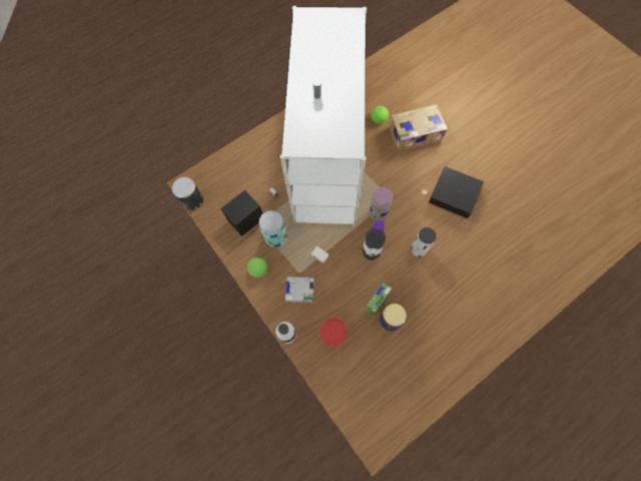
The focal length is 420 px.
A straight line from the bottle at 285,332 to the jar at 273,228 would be 31cm long.
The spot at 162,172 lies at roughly 250cm from the camera.
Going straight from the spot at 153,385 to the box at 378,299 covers 142cm.
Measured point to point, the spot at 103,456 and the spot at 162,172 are 153cm apart.
